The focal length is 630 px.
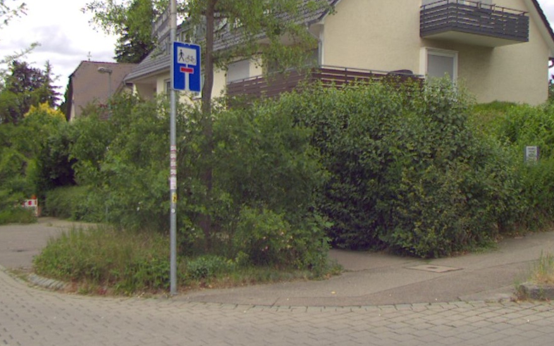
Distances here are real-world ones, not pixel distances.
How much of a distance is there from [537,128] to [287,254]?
24.9 ft

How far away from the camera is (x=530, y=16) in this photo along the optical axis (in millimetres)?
24700

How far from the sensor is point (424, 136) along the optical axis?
11.2 m

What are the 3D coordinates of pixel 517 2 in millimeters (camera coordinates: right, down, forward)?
(9915, -6793, 26677)

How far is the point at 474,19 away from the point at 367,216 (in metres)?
13.8

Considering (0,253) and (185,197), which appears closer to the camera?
(185,197)

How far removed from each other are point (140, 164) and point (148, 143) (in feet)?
2.73

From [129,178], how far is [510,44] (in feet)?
71.6

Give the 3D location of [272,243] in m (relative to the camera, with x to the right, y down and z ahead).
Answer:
(-0.08, 0.94, 8.83)

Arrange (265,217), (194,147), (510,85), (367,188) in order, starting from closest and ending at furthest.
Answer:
(265,217)
(194,147)
(367,188)
(510,85)

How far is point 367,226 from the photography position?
11.9 m

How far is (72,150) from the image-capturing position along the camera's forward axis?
10015 mm

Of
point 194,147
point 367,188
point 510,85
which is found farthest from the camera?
point 510,85

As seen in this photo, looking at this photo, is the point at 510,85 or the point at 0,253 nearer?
the point at 0,253

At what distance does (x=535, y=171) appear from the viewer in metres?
12.6

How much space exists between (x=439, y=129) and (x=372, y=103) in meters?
1.96

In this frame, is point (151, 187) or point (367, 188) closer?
point (151, 187)

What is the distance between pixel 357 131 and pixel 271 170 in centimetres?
269

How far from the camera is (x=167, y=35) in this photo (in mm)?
8351

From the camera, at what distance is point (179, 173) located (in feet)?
30.2

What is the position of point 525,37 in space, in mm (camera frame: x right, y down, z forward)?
(9458, -4986, 24699)

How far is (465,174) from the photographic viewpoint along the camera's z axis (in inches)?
420

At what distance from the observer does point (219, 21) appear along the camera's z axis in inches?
424
